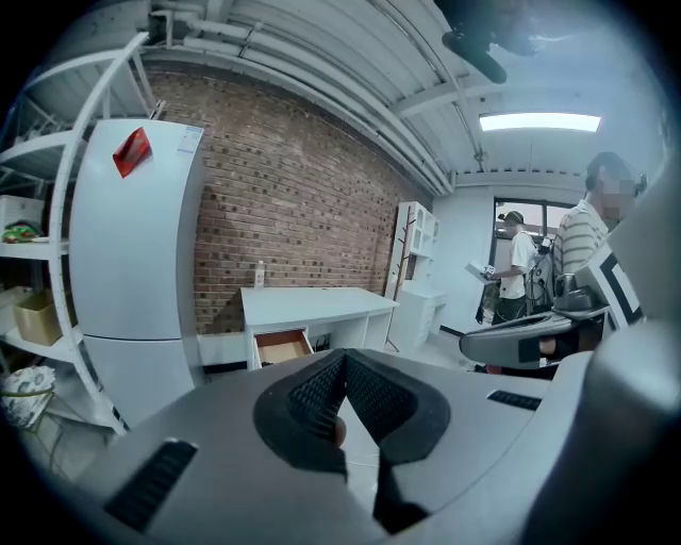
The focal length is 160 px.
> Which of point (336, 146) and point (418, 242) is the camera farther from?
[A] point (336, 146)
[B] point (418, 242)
B
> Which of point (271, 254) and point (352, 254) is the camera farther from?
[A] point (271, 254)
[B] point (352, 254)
B
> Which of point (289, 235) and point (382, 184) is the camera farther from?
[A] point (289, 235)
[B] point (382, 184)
B
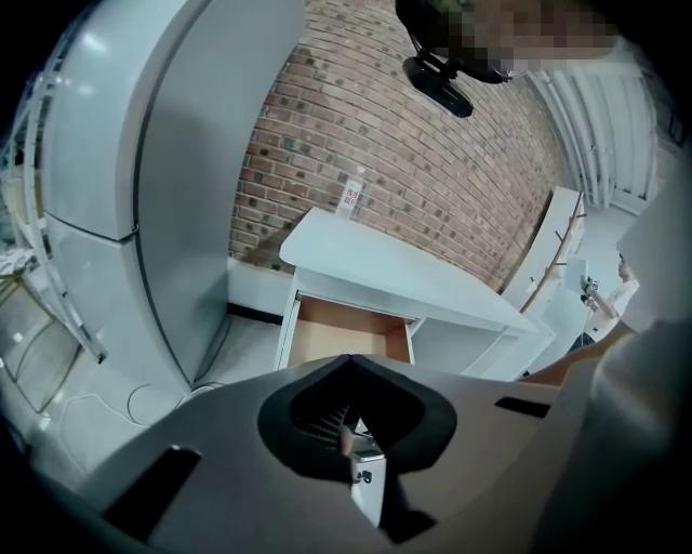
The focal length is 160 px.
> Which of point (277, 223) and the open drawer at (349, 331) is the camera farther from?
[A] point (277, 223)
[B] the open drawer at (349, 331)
A
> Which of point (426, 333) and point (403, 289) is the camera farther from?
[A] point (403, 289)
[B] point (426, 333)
B
